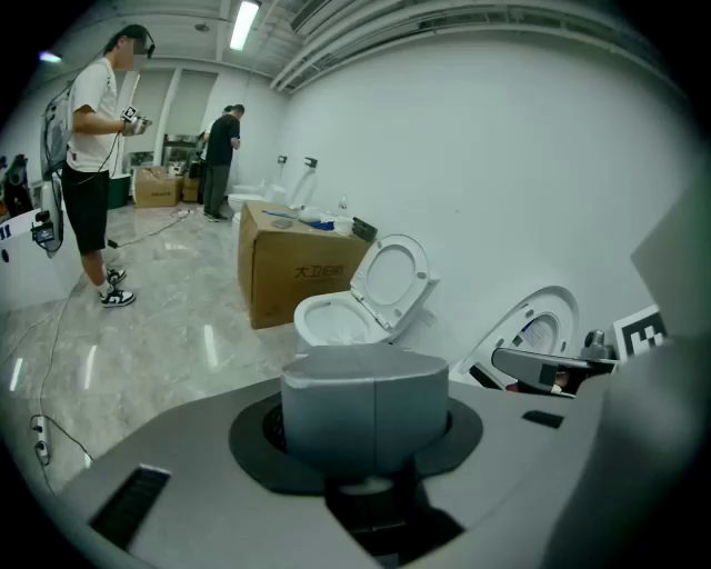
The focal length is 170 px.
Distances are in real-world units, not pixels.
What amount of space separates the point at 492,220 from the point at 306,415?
101.7 cm

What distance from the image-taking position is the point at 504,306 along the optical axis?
2.214 ft

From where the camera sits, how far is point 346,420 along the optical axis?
0.171ft

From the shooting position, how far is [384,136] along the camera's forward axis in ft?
3.426

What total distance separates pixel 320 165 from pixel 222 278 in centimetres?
154.7

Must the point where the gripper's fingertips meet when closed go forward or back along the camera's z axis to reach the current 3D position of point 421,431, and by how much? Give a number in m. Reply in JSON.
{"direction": "back", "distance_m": 0.057}

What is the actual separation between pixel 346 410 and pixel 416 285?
2.281ft

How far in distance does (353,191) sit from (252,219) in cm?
90.3

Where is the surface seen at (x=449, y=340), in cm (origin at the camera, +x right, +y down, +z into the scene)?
(54.5, 32.2, 88.9)

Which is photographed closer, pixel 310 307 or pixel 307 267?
pixel 310 307

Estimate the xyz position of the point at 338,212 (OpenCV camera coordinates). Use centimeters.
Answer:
(-15.8, -63.7, 138.9)

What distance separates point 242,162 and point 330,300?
355.4 cm

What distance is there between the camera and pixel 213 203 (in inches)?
73.62

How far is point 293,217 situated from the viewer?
3.169 feet

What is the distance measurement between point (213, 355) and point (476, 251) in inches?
58.11

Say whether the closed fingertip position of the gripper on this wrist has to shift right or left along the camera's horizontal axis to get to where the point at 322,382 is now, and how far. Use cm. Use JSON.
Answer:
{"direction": "left", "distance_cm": 2.0}

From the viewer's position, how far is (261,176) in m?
2.713

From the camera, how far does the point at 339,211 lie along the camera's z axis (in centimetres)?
136.9

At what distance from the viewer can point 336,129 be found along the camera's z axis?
4.681 feet

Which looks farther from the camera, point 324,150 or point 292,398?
point 324,150

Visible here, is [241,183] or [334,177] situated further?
[241,183]

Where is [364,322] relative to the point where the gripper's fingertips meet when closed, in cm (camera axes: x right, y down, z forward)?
(3.7, 14.3, 76.5)

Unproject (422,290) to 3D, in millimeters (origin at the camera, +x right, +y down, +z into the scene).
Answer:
(277, 20, 677)

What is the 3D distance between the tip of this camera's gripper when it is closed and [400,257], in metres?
0.708

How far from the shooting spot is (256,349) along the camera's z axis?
0.836m

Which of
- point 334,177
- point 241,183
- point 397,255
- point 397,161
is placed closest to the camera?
point 397,255

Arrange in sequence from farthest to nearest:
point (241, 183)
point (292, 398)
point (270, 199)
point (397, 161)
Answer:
point (241, 183) > point (270, 199) > point (397, 161) > point (292, 398)
